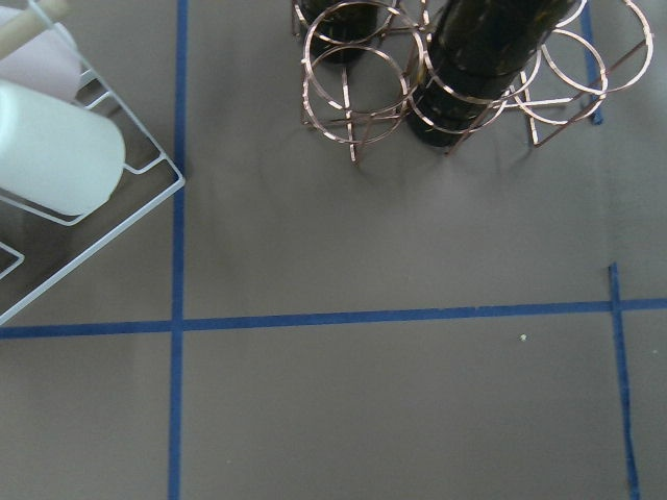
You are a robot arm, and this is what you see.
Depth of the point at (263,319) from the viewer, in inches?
About 16.8 in.

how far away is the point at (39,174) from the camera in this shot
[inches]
About 11.7 in.

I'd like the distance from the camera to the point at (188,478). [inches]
About 15.9 in.

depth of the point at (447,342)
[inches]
About 17.1 in.

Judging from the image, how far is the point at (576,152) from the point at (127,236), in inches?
About 16.8 in.

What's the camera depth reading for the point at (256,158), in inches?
About 17.5 in.

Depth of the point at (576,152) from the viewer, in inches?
About 18.4 in.

